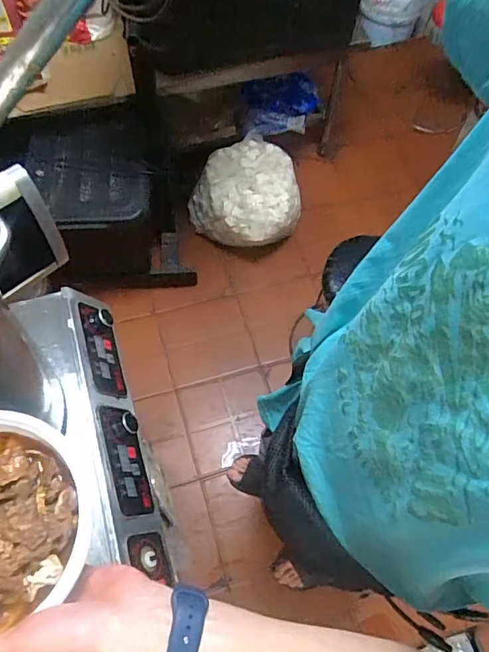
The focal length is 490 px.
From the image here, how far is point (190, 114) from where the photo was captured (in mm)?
1751

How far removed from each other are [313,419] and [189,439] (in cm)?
110.4

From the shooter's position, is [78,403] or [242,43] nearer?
[78,403]

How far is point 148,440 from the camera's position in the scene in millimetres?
1490

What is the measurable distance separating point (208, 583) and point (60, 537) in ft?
3.52

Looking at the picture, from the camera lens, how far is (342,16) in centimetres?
173.4

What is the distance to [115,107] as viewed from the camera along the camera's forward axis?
5.209ft

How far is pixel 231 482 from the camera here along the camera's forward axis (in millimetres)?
1462

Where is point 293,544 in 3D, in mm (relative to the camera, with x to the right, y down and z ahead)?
(139, 614, 1373)

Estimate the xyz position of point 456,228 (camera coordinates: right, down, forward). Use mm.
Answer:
(139, -64, 321)

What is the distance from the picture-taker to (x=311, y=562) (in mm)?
1353

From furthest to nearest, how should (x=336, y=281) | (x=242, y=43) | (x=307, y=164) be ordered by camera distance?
1. (x=307, y=164)
2. (x=242, y=43)
3. (x=336, y=281)

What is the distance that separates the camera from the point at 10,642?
1.004ft

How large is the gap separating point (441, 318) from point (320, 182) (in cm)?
187.7

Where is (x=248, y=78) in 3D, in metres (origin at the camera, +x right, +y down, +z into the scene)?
(0.013, -0.867, 1.714)

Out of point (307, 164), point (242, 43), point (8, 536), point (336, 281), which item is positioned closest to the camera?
point (8, 536)

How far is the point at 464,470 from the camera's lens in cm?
29.9

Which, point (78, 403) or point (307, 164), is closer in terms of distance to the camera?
point (78, 403)

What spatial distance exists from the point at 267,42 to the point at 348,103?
21.39 inches

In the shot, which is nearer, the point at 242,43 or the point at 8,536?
the point at 8,536

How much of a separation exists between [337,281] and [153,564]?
34.66 inches

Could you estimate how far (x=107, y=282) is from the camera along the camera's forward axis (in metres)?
1.68

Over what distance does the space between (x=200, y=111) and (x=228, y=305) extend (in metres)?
0.70
